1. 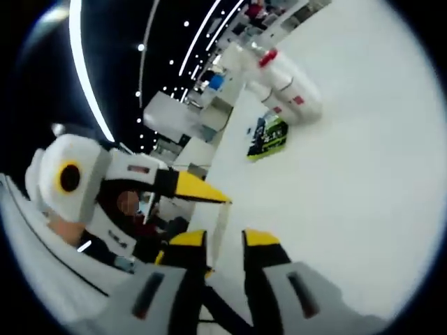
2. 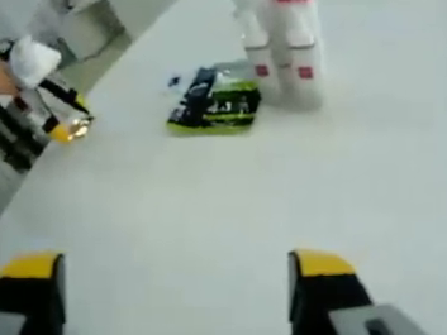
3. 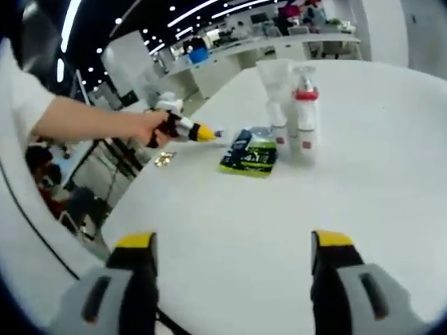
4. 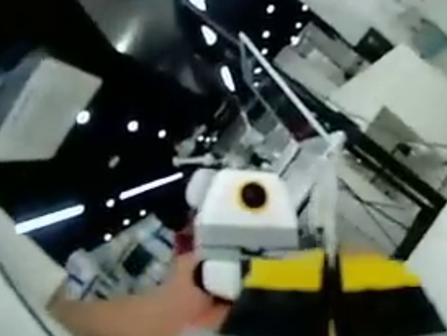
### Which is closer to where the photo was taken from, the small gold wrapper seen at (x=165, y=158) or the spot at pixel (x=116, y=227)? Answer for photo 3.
the spot at pixel (x=116, y=227)

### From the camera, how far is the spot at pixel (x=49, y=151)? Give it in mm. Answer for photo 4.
3003 millimeters

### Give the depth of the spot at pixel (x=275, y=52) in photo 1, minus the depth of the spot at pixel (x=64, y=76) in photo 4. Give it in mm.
-2338 millimeters

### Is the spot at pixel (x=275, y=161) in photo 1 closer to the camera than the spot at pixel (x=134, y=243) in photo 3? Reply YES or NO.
NO

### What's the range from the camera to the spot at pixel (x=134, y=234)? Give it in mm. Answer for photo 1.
102 millimeters

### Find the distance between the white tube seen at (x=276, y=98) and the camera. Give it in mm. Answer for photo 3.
248 millimeters

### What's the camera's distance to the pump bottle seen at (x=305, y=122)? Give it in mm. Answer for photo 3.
226 millimeters

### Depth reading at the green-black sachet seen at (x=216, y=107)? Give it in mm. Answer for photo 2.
341 millimeters

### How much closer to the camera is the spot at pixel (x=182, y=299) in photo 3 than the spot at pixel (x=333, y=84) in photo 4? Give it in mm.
4572 millimeters

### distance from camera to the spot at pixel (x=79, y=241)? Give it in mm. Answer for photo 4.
5474 millimeters

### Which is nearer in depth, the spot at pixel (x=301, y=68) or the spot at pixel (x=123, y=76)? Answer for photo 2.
the spot at pixel (x=301, y=68)

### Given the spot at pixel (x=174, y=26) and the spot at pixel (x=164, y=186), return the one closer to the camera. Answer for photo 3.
the spot at pixel (x=164, y=186)

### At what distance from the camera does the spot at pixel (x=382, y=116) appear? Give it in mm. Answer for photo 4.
1814 millimeters

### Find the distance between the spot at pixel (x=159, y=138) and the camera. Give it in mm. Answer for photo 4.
5267 millimeters

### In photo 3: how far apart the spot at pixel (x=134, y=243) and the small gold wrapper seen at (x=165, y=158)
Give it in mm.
434 millimeters

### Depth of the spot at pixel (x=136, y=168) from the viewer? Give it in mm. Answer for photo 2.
321 millimeters

